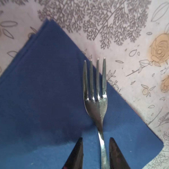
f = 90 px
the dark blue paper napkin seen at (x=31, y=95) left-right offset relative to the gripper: Left 53 mm
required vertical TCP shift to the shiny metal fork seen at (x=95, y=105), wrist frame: Up 33 mm
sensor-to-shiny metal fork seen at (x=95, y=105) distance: 92 mm
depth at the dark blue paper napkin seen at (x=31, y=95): 77 mm
